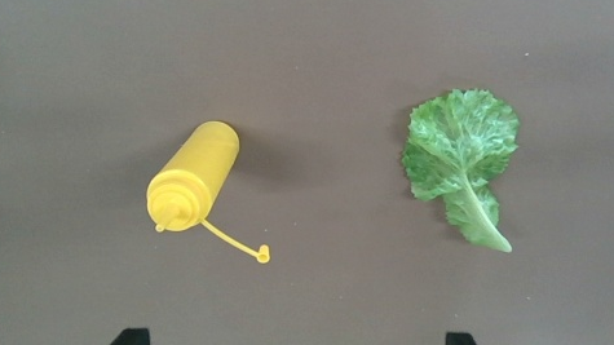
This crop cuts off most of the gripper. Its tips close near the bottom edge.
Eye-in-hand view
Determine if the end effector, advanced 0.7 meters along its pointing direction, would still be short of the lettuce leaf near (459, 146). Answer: No.
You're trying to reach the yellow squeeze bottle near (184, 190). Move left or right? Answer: Left.
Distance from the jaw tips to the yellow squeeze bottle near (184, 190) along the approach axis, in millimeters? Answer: 197 millimeters.
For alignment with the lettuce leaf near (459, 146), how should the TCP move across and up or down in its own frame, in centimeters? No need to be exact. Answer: 13 centimeters to the right, then 4 centimeters up.
